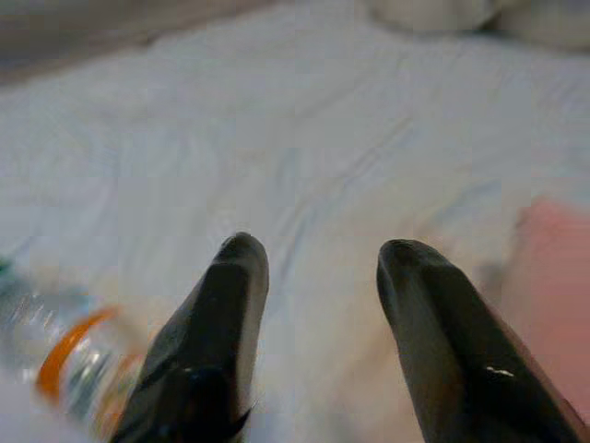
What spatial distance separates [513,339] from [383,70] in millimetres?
603

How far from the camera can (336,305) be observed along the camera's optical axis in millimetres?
286

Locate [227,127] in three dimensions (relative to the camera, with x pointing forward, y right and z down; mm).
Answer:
(436, -79, -105)

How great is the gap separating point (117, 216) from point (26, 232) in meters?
0.067

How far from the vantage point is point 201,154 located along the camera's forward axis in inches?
15.59

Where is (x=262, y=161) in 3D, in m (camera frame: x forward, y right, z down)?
(0.399, -0.035, -0.060)

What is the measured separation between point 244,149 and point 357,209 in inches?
5.54

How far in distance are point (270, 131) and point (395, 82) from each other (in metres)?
0.245

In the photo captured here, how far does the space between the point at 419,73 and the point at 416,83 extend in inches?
1.82

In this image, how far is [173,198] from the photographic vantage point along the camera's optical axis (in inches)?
13.57

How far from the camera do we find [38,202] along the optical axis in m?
0.320

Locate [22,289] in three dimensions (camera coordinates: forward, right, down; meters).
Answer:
(0.258, -0.188, 0.049)

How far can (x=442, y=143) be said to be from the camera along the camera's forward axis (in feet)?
1.537

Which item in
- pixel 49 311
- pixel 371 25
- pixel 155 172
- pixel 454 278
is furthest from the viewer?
pixel 371 25

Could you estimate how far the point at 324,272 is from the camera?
30.7 centimetres

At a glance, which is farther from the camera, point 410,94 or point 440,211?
point 410,94

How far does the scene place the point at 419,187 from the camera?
0.402 meters

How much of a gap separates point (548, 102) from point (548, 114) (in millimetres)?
44

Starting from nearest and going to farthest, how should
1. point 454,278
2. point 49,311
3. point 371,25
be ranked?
point 454,278 < point 49,311 < point 371,25

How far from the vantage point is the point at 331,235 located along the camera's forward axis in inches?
13.27

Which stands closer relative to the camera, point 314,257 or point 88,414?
point 88,414

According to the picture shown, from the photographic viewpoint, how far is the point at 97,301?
0.852 feet

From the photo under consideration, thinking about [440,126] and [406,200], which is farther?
[440,126]
